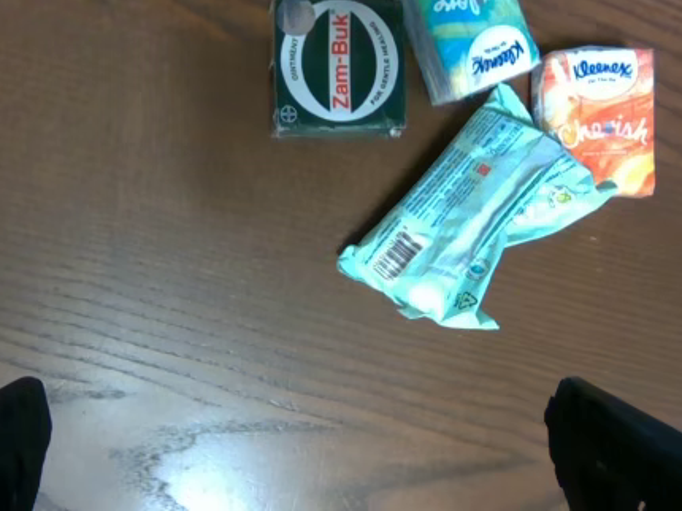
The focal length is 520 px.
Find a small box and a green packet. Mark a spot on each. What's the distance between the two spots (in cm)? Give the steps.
Small box: at (340, 34), depth ≈ 23.7 cm
Green packet: at (505, 191), depth ≈ 24.1 cm
Difference in the image plane ≈ 10.6 cm
Depth difference = 24.1 - 23.7 = 0.4 cm
Total distance = √(difference in the image plane² + depth difference²) = √(10.6² + 0.4²) = 10.6 cm
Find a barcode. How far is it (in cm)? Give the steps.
Location: (406, 248)
Opposite edges: (382, 277), (412, 238)
Apparent span = √((412 - 382)² + (277 - 238)²) = 49 px
Physical span ≈ 2.3 cm
Distance = focal length · physical span / apparent span = 520 · 2.3 / 49 = 24.4 cm
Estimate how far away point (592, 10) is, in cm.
28.2
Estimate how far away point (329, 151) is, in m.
0.264
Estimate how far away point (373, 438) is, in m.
0.272
